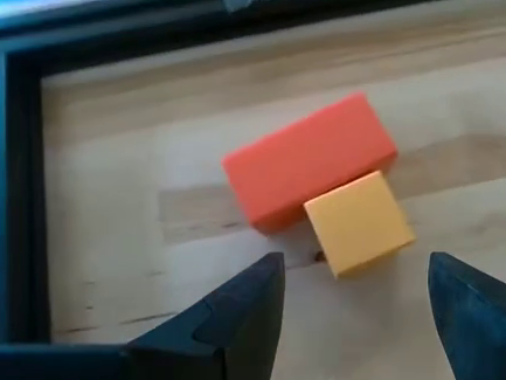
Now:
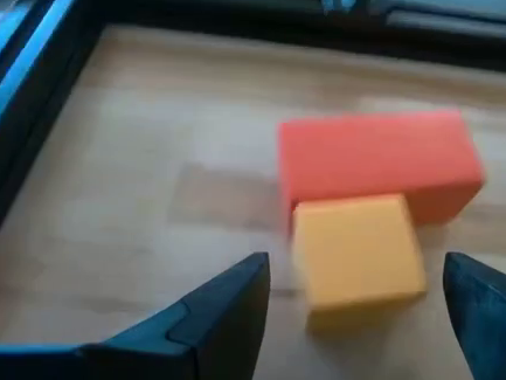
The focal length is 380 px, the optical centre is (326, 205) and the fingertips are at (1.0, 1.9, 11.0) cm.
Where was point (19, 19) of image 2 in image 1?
out of view
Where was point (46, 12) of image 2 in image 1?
out of view
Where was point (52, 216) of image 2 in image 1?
[79, 266]
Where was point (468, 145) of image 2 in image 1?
[376, 122]
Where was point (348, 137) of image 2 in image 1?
[279, 151]
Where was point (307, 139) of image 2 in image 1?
[248, 165]
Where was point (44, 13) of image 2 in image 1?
out of view
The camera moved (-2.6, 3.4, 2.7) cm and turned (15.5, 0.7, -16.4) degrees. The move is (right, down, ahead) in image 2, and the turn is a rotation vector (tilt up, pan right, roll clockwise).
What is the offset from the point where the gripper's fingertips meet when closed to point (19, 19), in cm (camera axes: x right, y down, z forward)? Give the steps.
In image 1: out of view, so can't triangulate
Estimated depth: about 14.5 cm
Right of the camera: about -11.9 cm
Down from the camera: about -7.2 cm
Offset = (right, down, depth) - fingertips = (-11.9, -7.2, 14.5) - (1.0, 1.9, 11.0) = (-12.9, -9.1, 3.5) cm
Between the fingers? no
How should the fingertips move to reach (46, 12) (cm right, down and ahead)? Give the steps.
In image 1: out of view, so can't triangulate
Estimated depth: about 15.1 cm
Right of the camera: about -11.3 cm
Down from the camera: about -7.8 cm
Offset = (right, down, depth) - fingertips = (-11.3, -7.8, 15.1) - (1.0, 1.9, 11.0) = (-12.3, -9.7, 4.1) cm
Between the fingers? no
